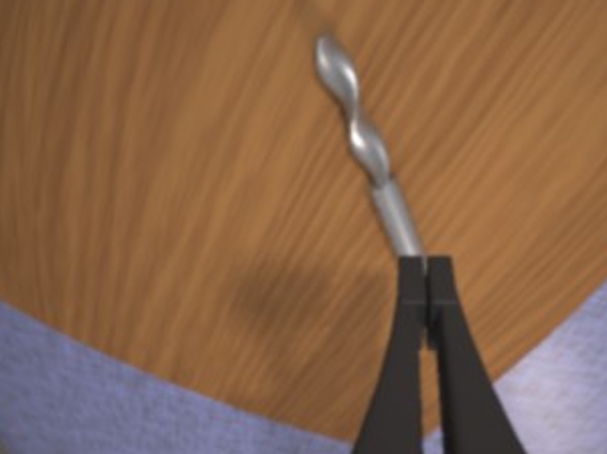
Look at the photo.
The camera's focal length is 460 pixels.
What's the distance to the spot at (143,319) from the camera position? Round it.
25 centimeters.
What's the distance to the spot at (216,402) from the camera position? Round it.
29 centimeters.
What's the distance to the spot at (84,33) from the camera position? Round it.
16 centimeters.
